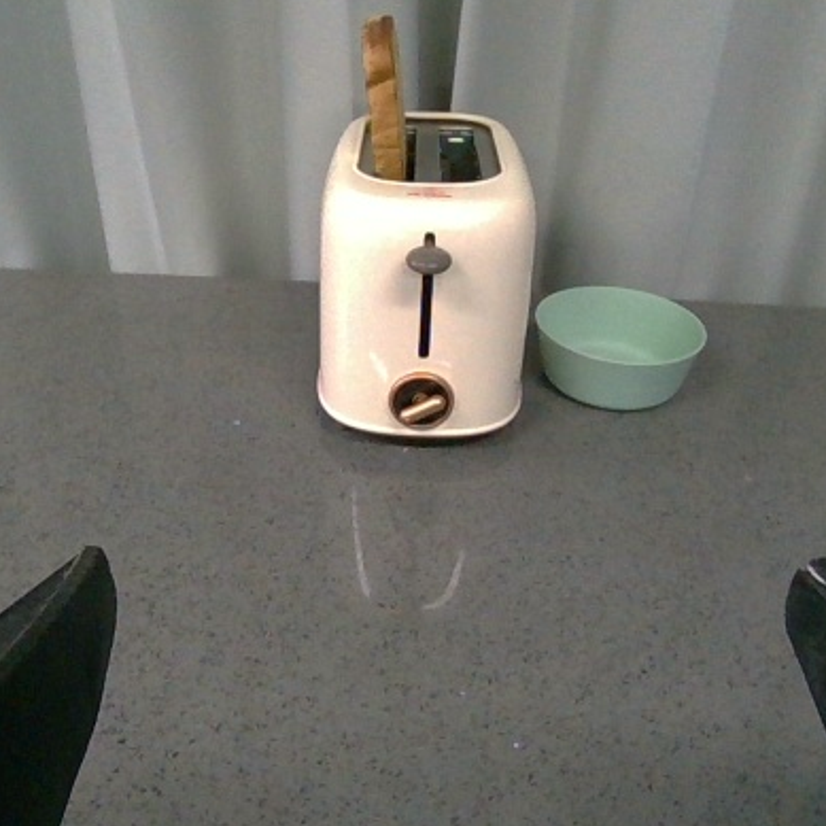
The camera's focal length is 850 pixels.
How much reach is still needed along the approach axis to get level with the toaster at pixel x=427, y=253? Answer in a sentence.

The gripper's remaining advance to be level with the toaster at pixel x=427, y=253 is 36.1 centimetres.

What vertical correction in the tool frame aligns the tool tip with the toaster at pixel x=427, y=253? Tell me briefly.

You'd move 8.9 centimetres down.

